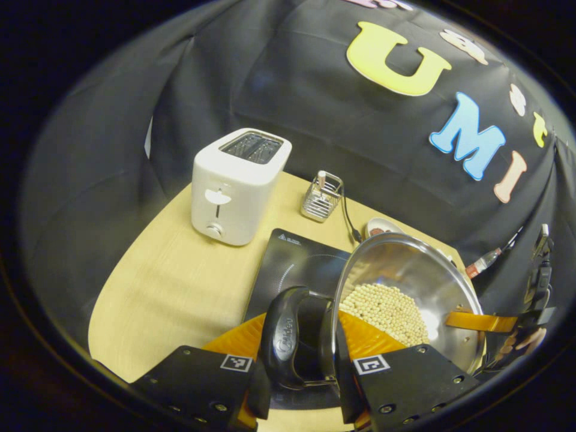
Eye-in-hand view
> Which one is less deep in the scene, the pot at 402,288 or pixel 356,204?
pot at 402,288
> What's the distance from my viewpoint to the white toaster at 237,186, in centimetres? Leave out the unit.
25.7
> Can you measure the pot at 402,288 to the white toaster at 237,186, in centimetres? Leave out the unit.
28.4
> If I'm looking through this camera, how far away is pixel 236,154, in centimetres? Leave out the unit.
28.6
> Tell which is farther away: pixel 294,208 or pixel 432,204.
pixel 432,204
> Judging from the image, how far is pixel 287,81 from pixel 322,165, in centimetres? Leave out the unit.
35.3
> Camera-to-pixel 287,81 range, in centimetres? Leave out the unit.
45.2
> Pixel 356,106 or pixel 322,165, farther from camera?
pixel 322,165
